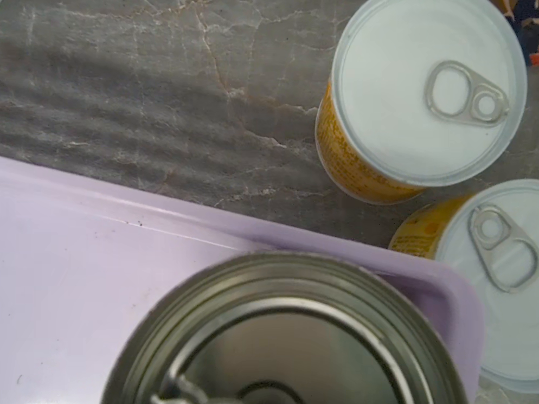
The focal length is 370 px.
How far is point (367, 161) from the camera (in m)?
0.138
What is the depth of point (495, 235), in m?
0.138
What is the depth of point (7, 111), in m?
0.196
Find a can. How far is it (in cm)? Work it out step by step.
Location: (423, 105)
Edge pixels: (332, 70), (519, 123)
Size in pixels = √((519 - 332)² + (123 - 70)²) = 194 px
Real size ≈ 7.3 cm
Distance from the camera = focal length · real size / size in pixels = 370 · 7.3 / 194 = 13.9 cm
